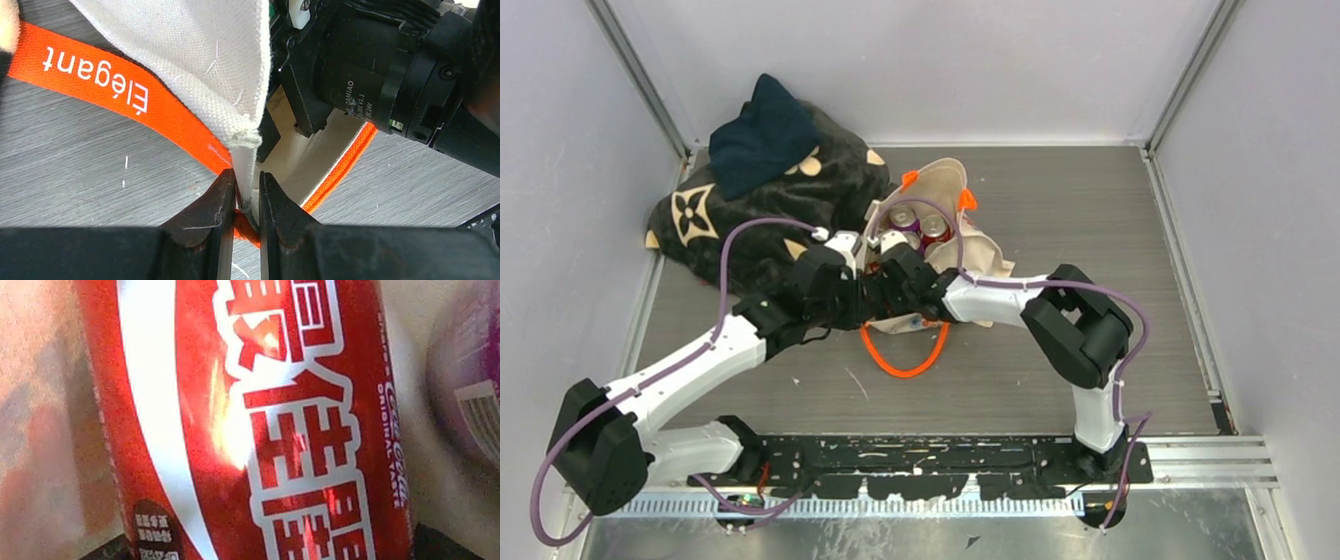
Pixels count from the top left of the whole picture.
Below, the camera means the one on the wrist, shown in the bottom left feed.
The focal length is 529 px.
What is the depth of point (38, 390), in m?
0.154
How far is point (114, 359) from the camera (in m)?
0.102
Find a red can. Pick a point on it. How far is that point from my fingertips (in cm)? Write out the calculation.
Where the fingertips would meet: pixel (282, 539), depth ≈ 14.9 cm
Red can: pixel (259, 445), depth ≈ 9.9 cm
Forward = object depth - fingertip depth = 9.9 - 14.9 = -5.0 cm
Right of the fingertips ≈ -0.4 cm
Down from the fingertips ≈ -2.4 cm
Distance = √(forward² + right² + down²) = √((-5.0)² + (-0.4)² + (-2.4)²) = 5.6 cm
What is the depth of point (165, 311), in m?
0.095
